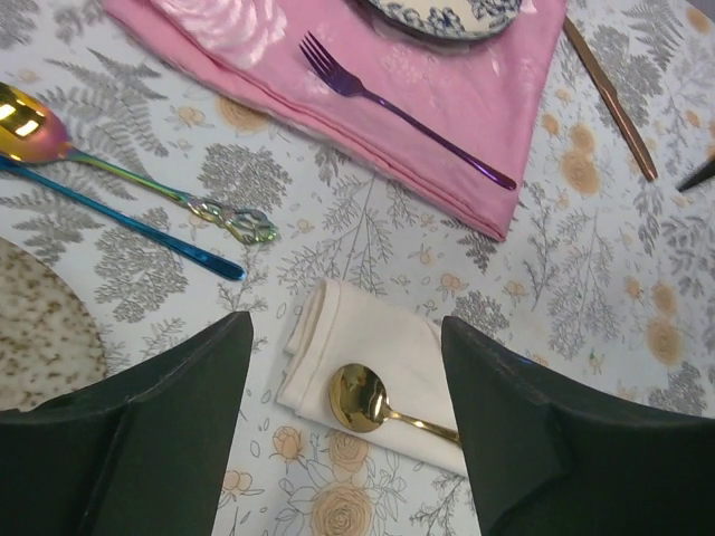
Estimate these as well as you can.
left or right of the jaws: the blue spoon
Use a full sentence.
Measured against the claw, the blue spoon lies left.

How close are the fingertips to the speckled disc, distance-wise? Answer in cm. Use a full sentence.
The gap between the jaw tips and the speckled disc is about 18.8 cm.

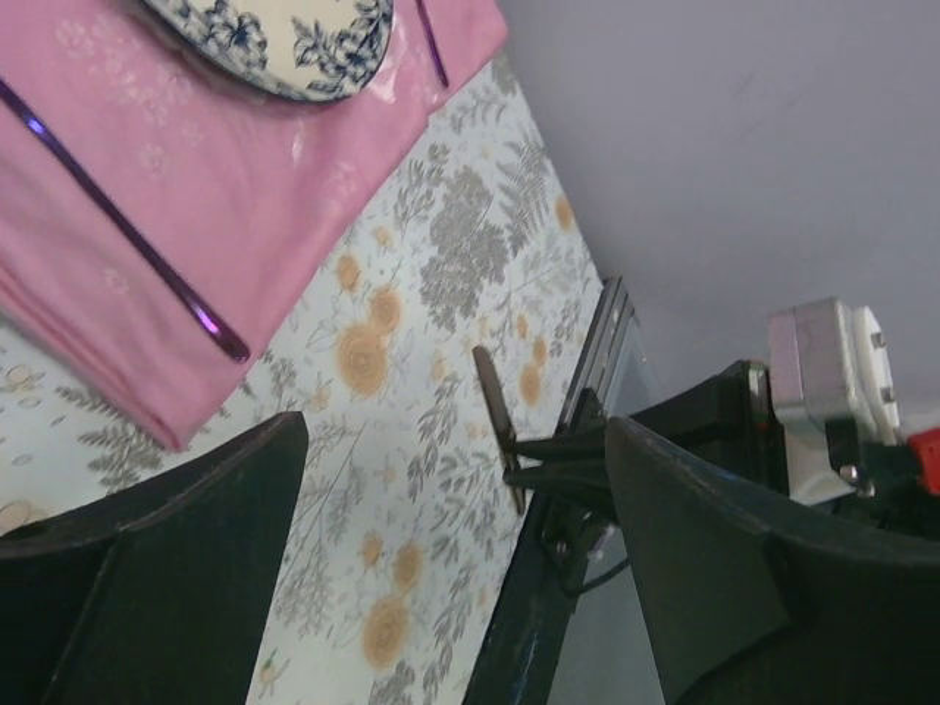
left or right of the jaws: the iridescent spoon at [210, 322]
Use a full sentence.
Measured against the claw, the iridescent spoon at [210, 322] lies left.

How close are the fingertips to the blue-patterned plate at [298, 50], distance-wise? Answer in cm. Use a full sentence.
The gap between the jaw tips and the blue-patterned plate is about 28.1 cm.

